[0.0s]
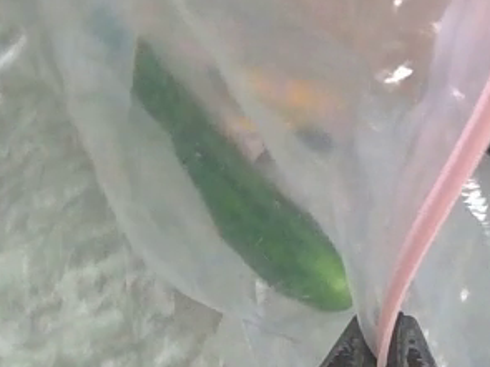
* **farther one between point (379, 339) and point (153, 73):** Point (153, 73)
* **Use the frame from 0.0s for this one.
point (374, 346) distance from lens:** 11 cm
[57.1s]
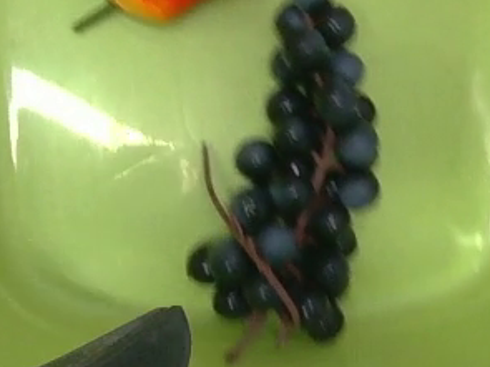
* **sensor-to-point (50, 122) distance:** 32 cm
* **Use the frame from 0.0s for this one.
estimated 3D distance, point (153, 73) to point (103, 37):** 3 cm
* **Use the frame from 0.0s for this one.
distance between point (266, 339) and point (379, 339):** 32 cm
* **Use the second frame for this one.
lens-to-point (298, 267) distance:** 31 cm
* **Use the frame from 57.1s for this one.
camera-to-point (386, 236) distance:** 34 cm
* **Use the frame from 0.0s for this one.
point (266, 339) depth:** 43 cm
